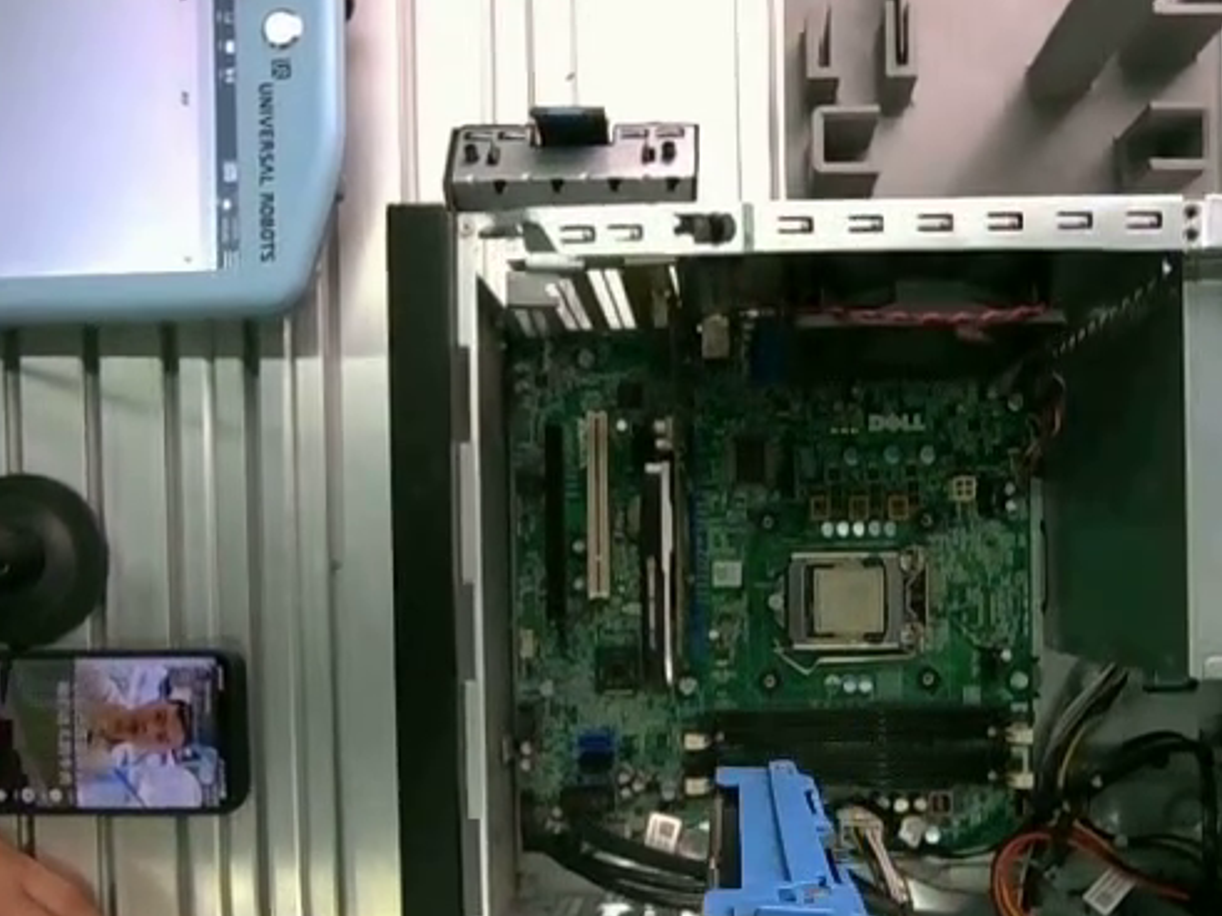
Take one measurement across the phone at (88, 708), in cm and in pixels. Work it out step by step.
Physical size: about 7.7 cm
Opposite edges: (88, 653), (88, 812)
Size in the image = 812 - 653 = 159 px
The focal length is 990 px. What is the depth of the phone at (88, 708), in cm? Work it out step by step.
Distance from the camera = focal length * physical size / size in the image = 990 * 7.7 / 159 = 47.9 cm
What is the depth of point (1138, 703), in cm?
47.2
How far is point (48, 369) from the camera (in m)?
0.478
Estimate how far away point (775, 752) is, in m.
0.455
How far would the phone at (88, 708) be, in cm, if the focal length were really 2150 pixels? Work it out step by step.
Distance from the camera = focal length * physical size / size in the image = 2150 * 7.7 / 159 = 104.1 cm
